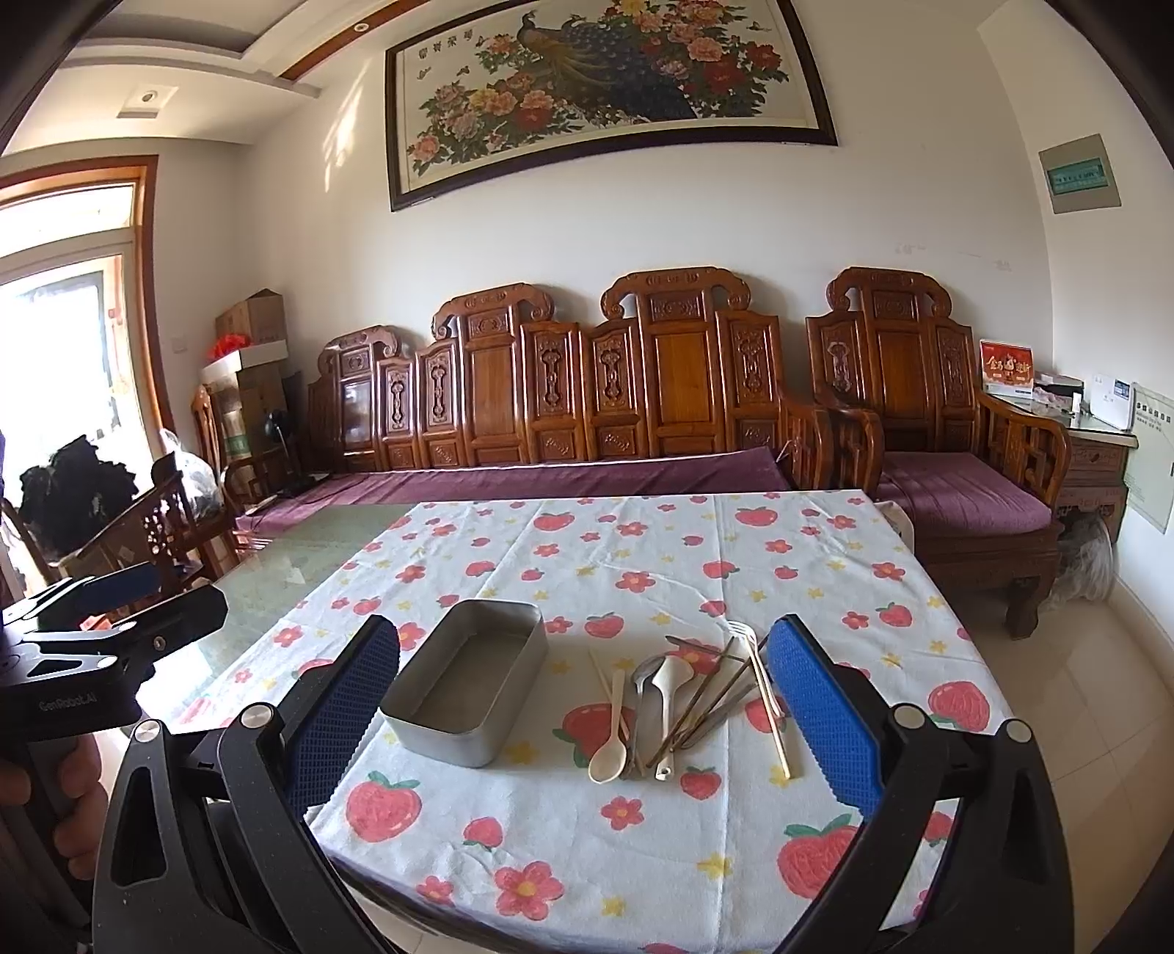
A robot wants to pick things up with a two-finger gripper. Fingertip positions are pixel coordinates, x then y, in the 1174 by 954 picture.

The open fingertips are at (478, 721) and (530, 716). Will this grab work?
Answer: Yes

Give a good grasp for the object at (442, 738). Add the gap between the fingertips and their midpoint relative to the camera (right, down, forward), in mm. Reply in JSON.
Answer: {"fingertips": [[484, 709], [519, 741]], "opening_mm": 60, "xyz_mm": [-80, 219, 388]}

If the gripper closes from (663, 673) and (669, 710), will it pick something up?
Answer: No

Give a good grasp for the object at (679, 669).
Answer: [[647, 682], [691, 694]]

